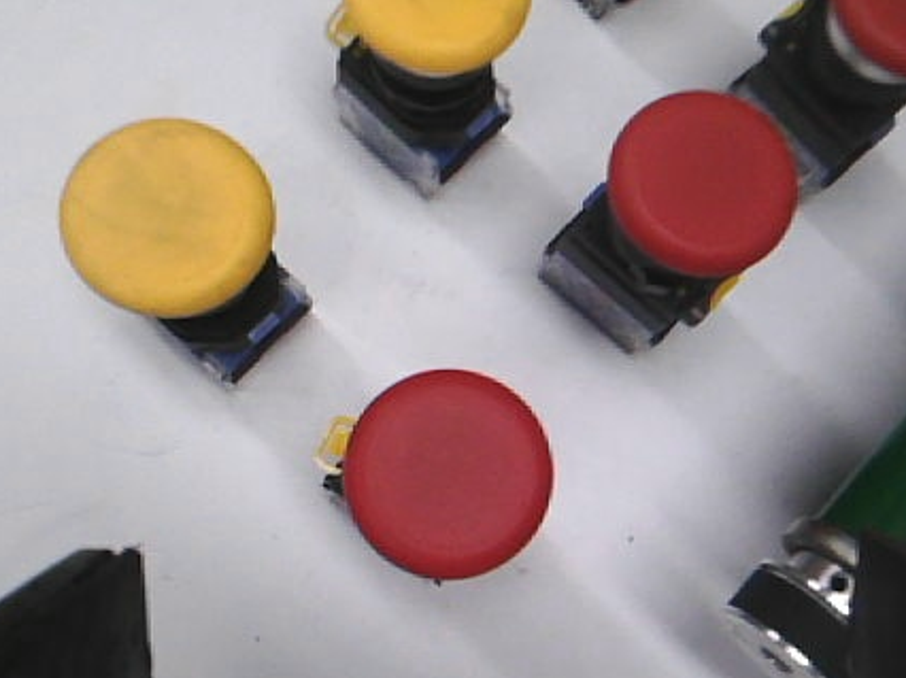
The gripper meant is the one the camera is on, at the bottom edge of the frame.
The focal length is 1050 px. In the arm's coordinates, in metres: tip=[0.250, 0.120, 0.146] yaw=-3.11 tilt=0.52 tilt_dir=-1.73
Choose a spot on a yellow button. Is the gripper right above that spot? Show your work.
Yellow button: at (169, 207)
Where the gripper would land: (414, 600)
Offset right in the image ≈ -0.053 m
Offset up in the image ≈ 0.074 m
Image right, in the arm's axes = (cos(yaw), sin(yaw)) = (cos(-3.11), sin(-3.11)) = (-1.000, -0.032)
Image up, in the arm's axes = (-sin(yaw), cos(yaw)) = (0.032, -1.000)
Move = offset right × image right + offset up × image up = -0.053 × (-1.000, -0.032) + 0.074 × (0.032, -1.000) = (0.055, -0.072) m
New position = tip + move = (0.250, 0.120) + (0.055, -0.072) = (0.305, 0.048) m
Distance to move = √(0.055² + (-0.072)²) = 0.091 m
Lined up (within 0.02 m)? 0.091 ≥ 0.02, so no
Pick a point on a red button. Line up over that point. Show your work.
Red button: at (447, 468)
Where the gripper would land: (414, 600)
Offset right in the image ≈ 0.000 m
Offset up in the image ≈ 0.028 m
Image right, in the arm's axes = (cos(yaw), sin(yaw)) = (cos(-3.11), sin(-3.11)) = (-1.000, -0.032)
Image up, in the arm's axes = (-sin(yaw), cos(yaw)) = (0.032, -1.000)
Move = offset right × image right + offset up × image up = 0.000 × (-1.000, -0.032) + 0.028 × (0.032, -1.000) = (0.001, -0.028) m
New position = tip + move = (0.250, 0.120) + (0.001, -0.028) = (0.251, 0.092) m
Distance to move = √(0.001² + (-0.028)²) = 0.028 m
Lined up before the move (within 0.02 m)? 0.028 ≥ 0.02, so no
